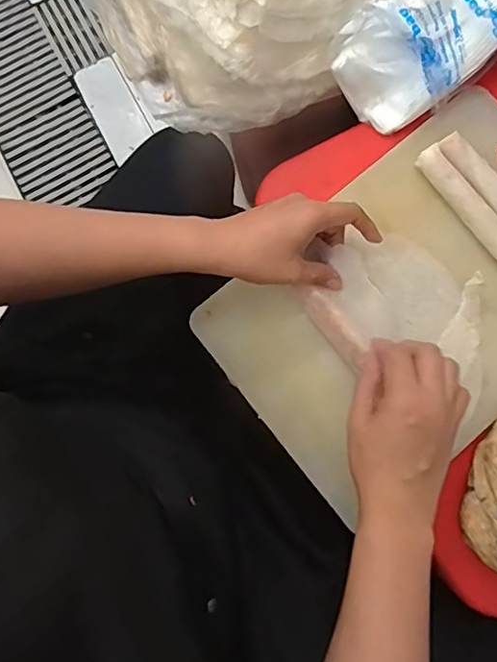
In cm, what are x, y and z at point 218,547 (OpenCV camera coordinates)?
(-2.5, 18.2, 49.7)

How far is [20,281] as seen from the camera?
41.4 centimetres

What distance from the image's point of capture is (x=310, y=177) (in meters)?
0.547

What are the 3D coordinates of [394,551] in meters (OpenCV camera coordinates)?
(0.104, 0.153, 0.402)

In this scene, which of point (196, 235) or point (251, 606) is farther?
point (251, 606)

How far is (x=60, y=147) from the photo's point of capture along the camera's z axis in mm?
1211

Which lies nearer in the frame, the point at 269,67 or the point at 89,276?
the point at 89,276

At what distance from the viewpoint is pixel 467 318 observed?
52.3 cm

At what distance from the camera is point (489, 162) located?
522mm

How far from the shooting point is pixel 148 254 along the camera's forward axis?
1.419ft

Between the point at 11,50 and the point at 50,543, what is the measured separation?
51.56 inches

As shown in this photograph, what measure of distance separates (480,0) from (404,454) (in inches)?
16.47

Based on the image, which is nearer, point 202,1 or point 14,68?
point 202,1

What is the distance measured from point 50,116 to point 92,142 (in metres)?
0.104

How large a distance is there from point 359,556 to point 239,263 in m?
0.239

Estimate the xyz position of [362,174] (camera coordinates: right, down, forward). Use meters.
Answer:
(0.118, -0.162, 0.537)

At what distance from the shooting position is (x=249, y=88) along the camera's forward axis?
53.7cm

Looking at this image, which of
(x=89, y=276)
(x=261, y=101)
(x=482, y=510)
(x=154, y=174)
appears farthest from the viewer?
(x=154, y=174)

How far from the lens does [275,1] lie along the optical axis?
477 millimetres

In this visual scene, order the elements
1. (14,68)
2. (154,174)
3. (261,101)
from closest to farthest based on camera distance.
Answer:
(261,101) → (154,174) → (14,68)

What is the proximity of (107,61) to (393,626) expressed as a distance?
3.983ft

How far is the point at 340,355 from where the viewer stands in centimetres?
52.2

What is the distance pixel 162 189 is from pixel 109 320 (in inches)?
7.36
